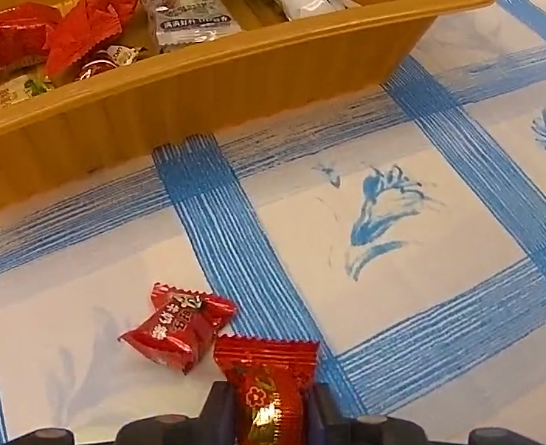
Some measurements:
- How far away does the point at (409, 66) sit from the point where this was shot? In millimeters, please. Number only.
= 276
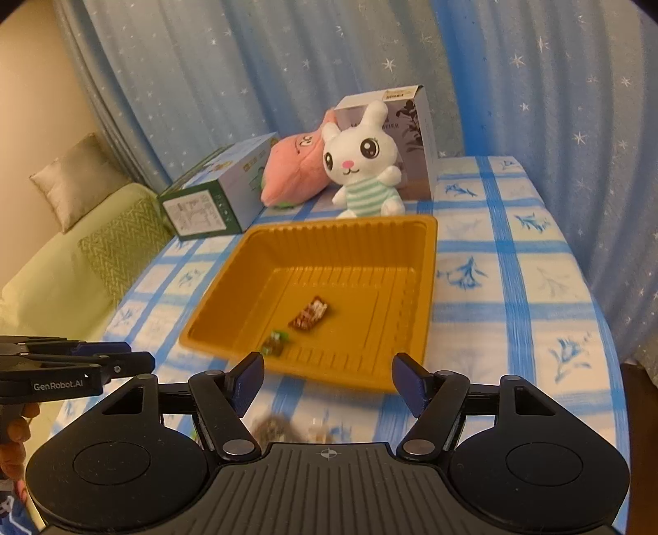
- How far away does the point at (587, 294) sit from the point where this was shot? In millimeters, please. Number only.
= 268
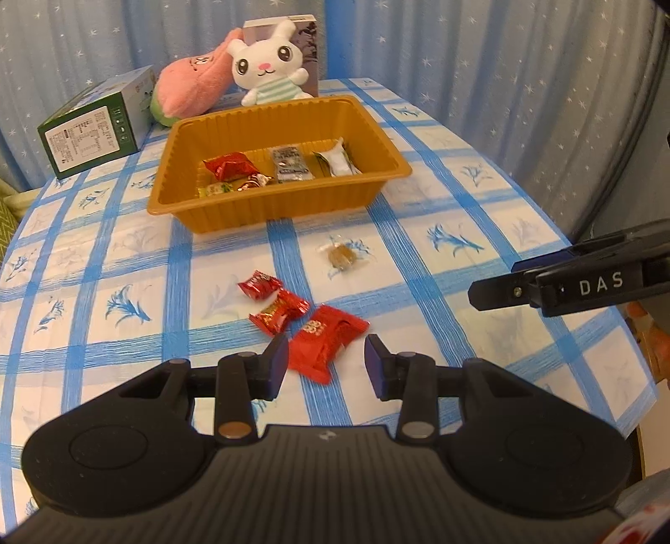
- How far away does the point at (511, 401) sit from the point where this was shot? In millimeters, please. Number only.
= 63
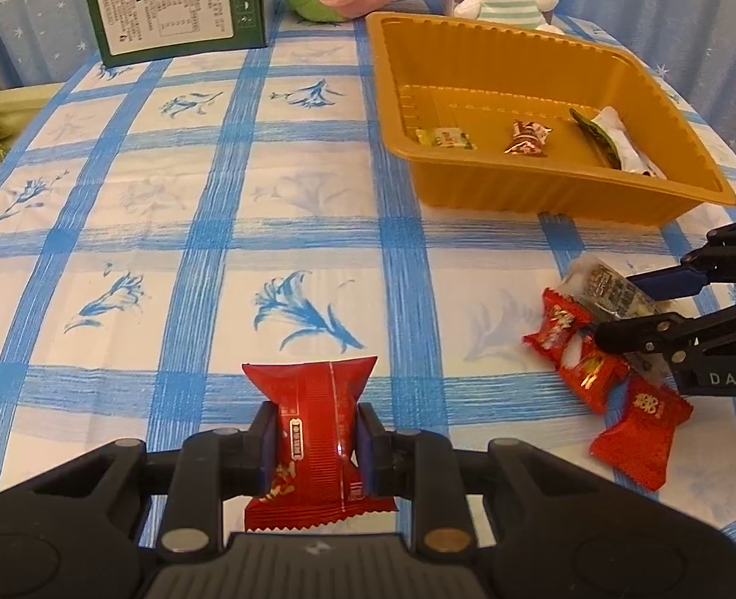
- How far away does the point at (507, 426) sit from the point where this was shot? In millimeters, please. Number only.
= 212
